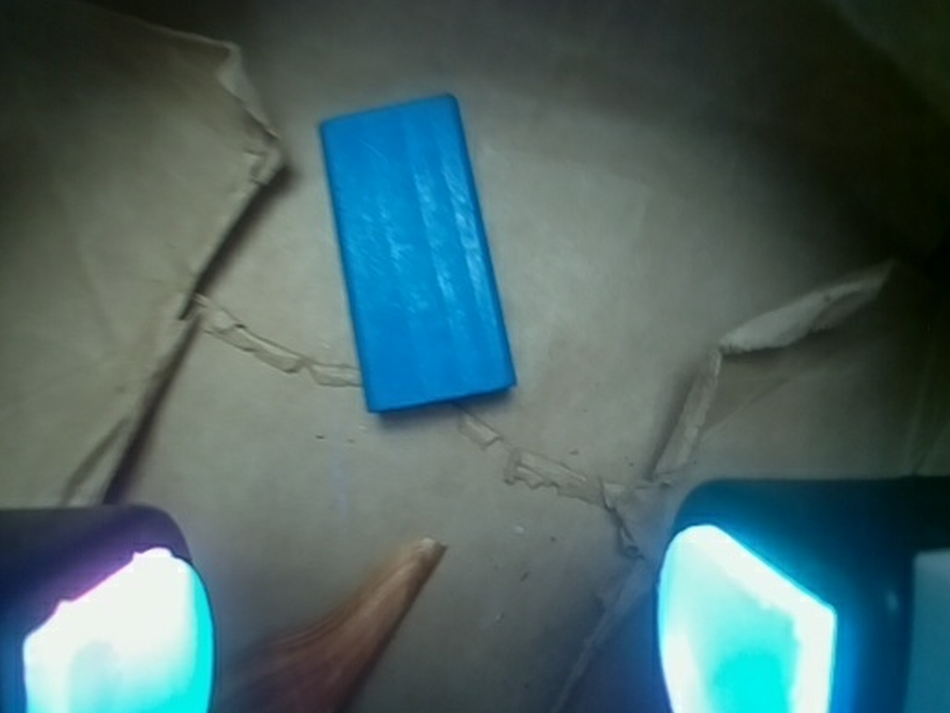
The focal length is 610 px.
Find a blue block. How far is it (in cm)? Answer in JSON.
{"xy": [413, 250], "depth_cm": 11.9}
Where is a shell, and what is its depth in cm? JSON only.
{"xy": [347, 643], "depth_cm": 12.2}
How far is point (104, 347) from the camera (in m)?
0.133
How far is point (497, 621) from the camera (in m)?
0.124
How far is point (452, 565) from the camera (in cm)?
12.6
